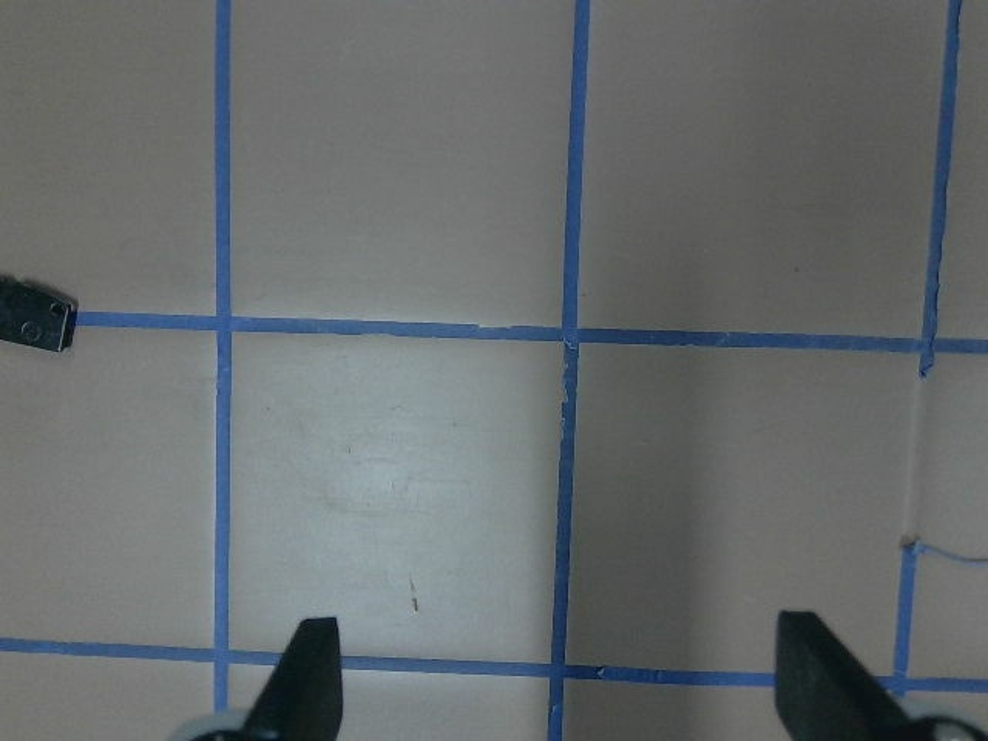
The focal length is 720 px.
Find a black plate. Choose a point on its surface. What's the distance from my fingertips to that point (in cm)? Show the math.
Where the fingertips would meet: at (553, 630), depth ≈ 16.0 cm
Black plate: at (34, 312), depth ≈ 48.9 cm
Forward = object depth - fingertip depth = 48.9 - 16.0 = 32.9 cm
Right of the fingertips ≈ -33.0 cm
Down from the fingertips ≈ -9.9 cm
Distance = sqrt(forward^2 + right^2 + down^2) = sqrt(32.9^2 + (-33.0)^2 + (-9.9)^2) = 47.6 cm
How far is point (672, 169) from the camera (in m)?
0.482
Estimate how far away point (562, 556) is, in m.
0.504
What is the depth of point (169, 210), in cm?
49.2
